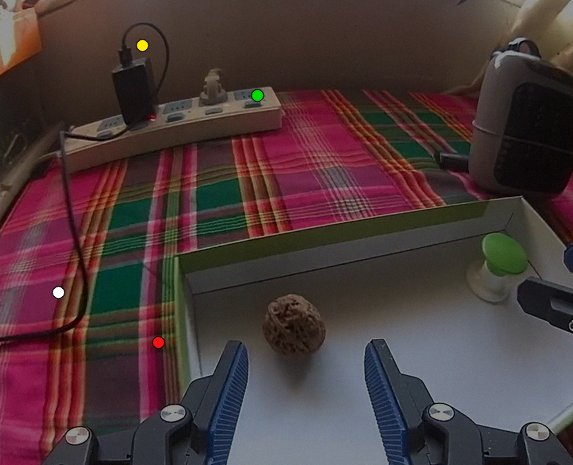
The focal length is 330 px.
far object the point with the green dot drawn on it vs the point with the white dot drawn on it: The point with the green dot drawn on it
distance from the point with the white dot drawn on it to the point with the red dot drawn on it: 0.095 meters
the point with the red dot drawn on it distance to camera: 0.168 meters
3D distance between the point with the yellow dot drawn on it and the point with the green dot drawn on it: 0.229 meters
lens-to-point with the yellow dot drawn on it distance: 0.410 meters
